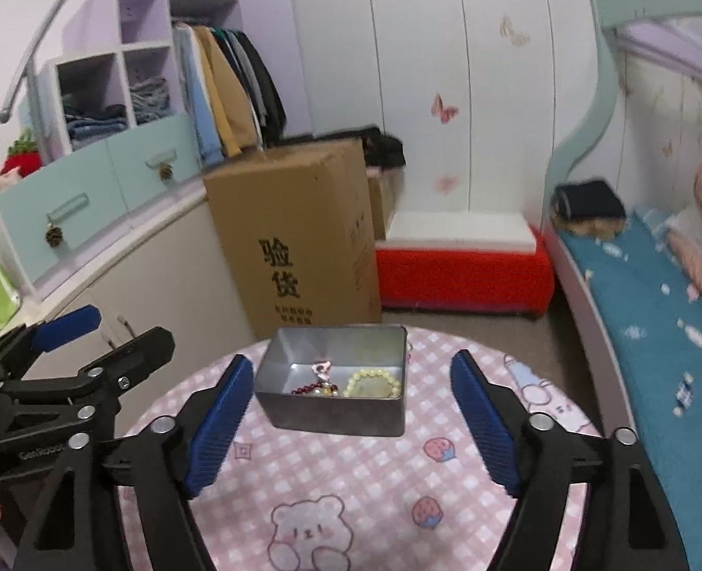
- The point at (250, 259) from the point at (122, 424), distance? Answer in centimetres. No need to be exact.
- ~68 cm.
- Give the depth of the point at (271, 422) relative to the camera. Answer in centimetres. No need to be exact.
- ~31 cm.
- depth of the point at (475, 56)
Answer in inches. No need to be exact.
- ~41 in.
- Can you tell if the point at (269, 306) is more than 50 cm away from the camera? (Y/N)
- Y.
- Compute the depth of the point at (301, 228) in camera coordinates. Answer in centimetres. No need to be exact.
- ~91 cm.
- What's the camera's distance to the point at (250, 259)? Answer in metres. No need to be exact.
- ~1.05 m.
